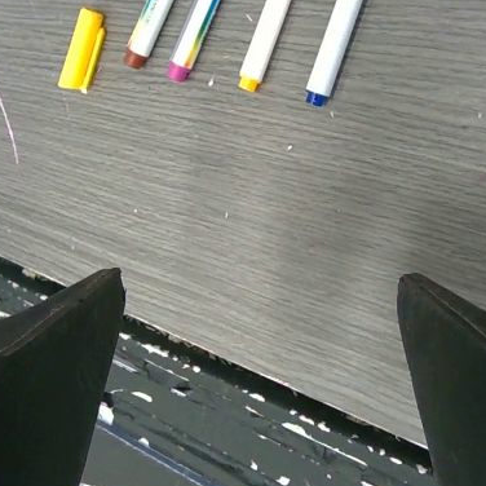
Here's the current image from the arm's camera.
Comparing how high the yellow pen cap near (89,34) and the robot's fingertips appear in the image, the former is higher.
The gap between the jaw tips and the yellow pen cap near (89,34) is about 6.9 inches.
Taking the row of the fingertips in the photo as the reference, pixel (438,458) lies below it.
